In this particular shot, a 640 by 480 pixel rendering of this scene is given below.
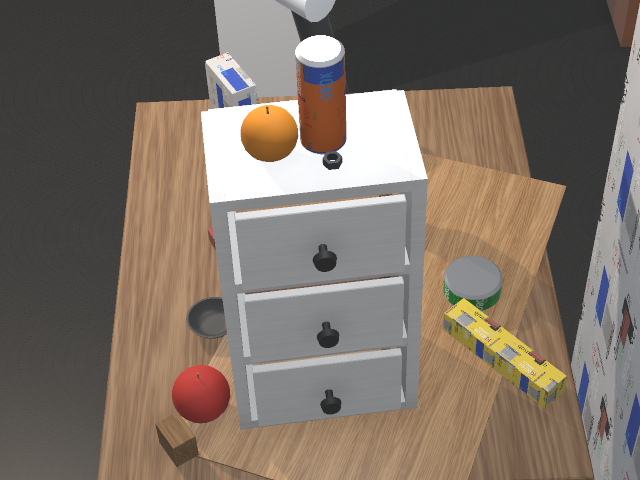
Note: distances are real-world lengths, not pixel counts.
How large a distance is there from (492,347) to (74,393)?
1415mm

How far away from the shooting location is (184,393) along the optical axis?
5.443 ft

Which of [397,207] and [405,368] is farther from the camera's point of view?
[405,368]

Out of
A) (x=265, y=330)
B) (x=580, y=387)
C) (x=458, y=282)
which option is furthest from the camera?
(x=580, y=387)

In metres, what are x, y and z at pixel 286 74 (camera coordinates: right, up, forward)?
(-0.092, 0.454, 3.440)

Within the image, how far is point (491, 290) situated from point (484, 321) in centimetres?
6.2

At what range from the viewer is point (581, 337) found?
264.7 centimetres

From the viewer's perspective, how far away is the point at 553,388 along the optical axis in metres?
1.681

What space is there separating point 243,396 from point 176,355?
185 millimetres

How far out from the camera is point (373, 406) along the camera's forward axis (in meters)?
1.674

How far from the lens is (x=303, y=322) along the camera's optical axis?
152.7 cm

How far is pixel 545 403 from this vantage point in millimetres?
1692

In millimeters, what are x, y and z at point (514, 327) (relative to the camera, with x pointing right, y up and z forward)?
(279, -126, 1800)

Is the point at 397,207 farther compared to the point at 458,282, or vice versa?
the point at 458,282

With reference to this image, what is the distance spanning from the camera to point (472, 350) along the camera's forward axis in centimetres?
176.8

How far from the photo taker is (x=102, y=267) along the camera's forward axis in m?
3.140

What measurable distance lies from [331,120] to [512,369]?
51.5cm
